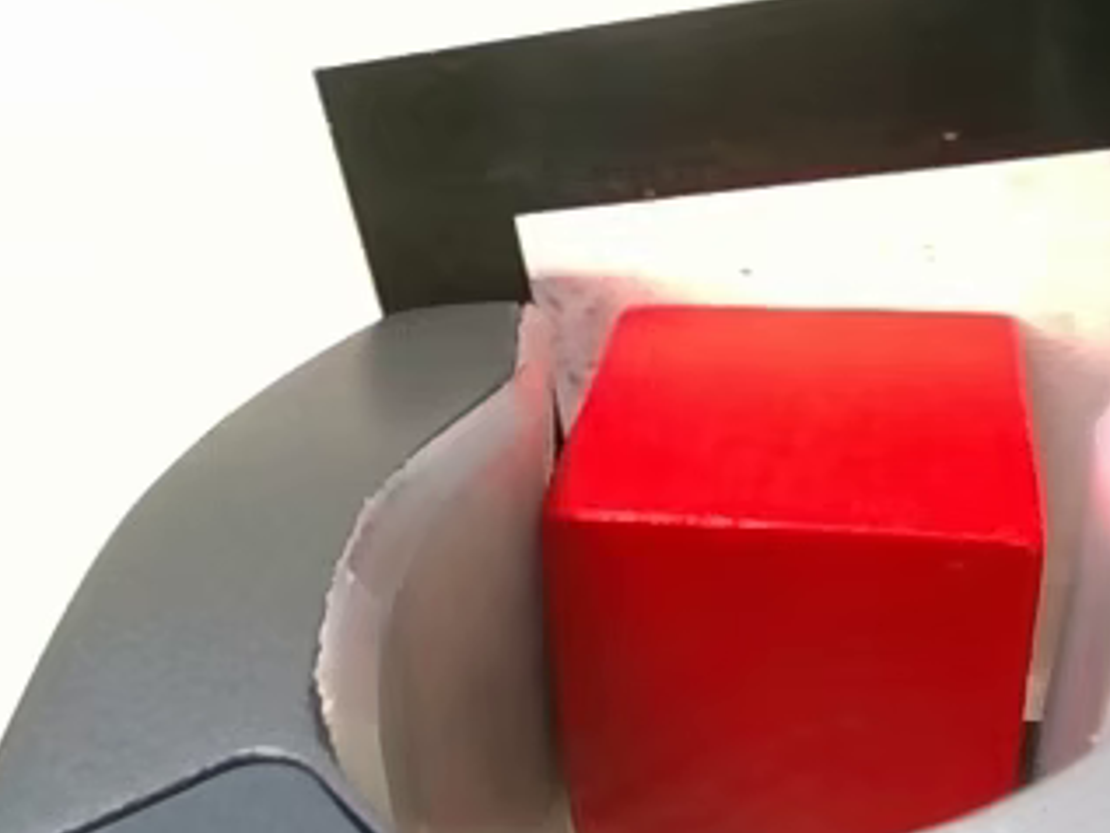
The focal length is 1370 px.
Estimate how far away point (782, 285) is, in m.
0.141
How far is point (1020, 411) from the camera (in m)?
0.118
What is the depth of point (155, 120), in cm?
15.0
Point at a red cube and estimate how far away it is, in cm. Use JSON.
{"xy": [793, 572], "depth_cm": 10.9}
